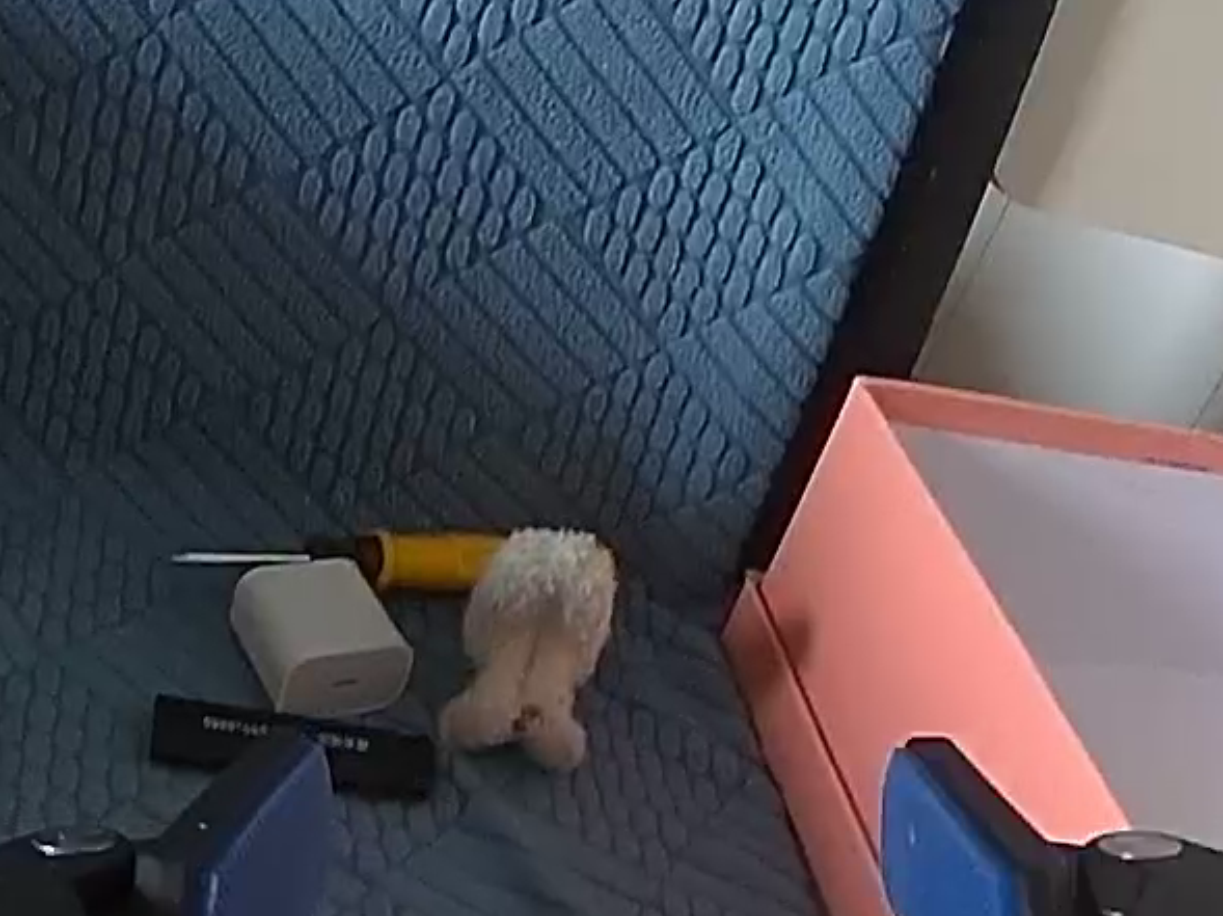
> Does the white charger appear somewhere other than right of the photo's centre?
yes
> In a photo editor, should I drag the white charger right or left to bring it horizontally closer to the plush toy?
right
